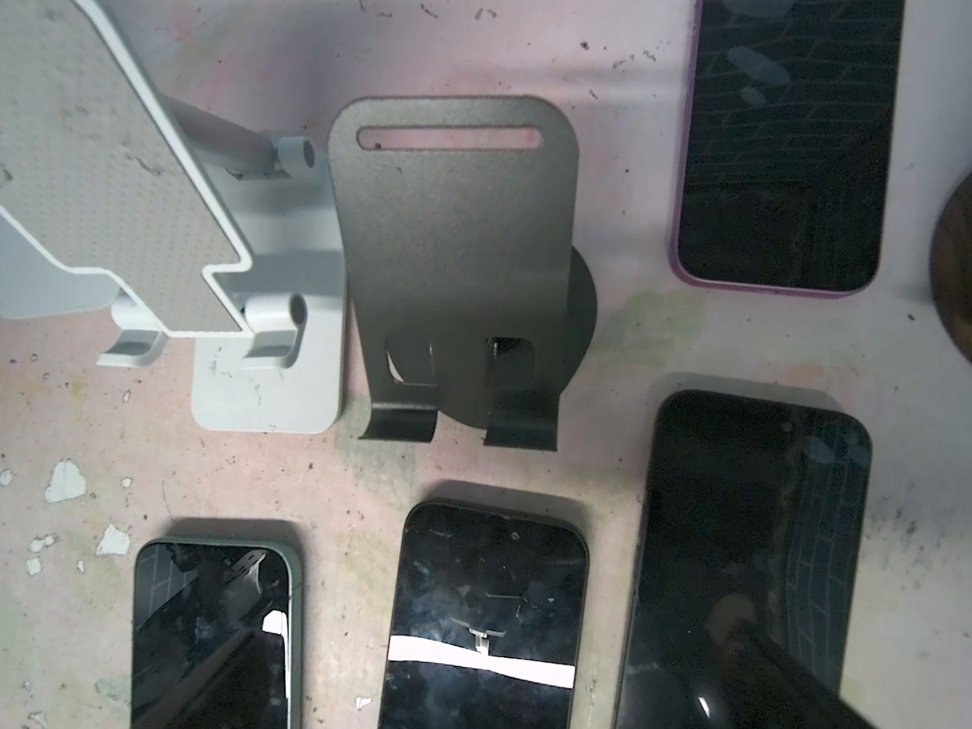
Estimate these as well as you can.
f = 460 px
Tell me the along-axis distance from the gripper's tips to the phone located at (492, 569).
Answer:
roughly 6.6cm
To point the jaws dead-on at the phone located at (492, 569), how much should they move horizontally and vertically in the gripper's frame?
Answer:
0.4cm to the right, then 5.0cm down
